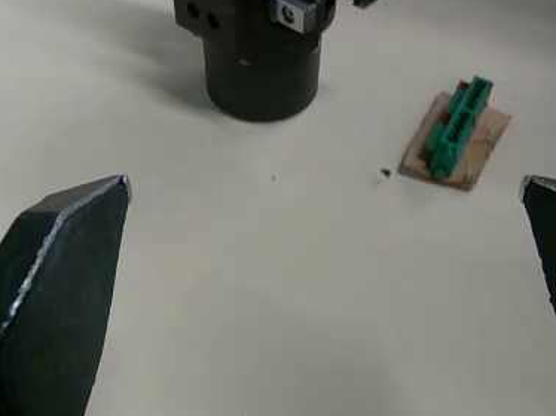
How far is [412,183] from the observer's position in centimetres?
21.1

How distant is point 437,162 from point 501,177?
26 millimetres

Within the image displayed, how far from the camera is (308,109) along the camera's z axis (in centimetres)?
23.7

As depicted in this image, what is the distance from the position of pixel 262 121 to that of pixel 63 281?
0.535ft

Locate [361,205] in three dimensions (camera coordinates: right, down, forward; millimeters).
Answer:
(29, -1, 205)

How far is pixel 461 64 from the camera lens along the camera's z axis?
0.831 feet

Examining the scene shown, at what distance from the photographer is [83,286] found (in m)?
0.082

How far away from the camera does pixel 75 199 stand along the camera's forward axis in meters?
0.082

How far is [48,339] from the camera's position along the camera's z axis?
0.071 metres

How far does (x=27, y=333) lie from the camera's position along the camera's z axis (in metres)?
0.066

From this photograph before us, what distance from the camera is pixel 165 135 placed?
227 mm

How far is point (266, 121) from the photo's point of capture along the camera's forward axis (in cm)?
23.0

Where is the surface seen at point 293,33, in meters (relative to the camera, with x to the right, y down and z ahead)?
(0.005, -0.061, 0.200)

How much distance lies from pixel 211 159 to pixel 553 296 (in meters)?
0.147

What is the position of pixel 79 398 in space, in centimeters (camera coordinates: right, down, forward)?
(-2.7, 2.5, 8.0)
